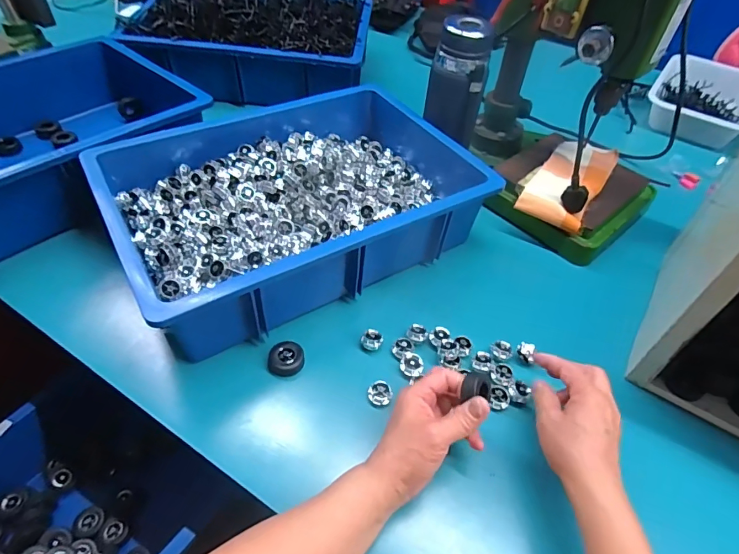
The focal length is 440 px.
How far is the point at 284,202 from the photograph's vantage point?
2.041ft

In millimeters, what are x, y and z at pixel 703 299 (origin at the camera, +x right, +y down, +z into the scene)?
(312, 21, 410)

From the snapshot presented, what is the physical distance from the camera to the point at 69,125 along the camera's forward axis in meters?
0.790

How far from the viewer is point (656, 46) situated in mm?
541

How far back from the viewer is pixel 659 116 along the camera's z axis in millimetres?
931

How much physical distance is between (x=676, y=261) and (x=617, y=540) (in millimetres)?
478

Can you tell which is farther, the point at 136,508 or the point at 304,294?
the point at 136,508

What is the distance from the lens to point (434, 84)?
25.94 inches

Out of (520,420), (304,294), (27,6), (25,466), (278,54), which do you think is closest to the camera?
(520,420)

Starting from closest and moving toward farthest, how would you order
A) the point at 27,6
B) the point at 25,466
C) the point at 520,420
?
the point at 520,420
the point at 25,466
the point at 27,6

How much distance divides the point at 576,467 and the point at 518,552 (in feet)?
0.310

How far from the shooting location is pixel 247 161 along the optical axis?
0.631 m

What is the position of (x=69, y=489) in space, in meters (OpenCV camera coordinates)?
(-0.422, 0.299, 0.620)

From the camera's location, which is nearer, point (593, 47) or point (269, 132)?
point (593, 47)

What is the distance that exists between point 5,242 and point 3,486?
338 mm

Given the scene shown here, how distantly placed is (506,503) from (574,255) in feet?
1.244

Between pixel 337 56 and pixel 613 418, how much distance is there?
73.9cm

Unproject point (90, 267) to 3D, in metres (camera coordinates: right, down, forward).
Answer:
(-0.365, -0.012, 0.577)

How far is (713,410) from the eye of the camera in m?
0.479

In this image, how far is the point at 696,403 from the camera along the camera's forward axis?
18.97 inches

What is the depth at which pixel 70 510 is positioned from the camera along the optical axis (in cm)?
61.3

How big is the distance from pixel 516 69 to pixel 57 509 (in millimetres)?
918

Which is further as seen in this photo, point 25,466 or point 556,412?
point 25,466
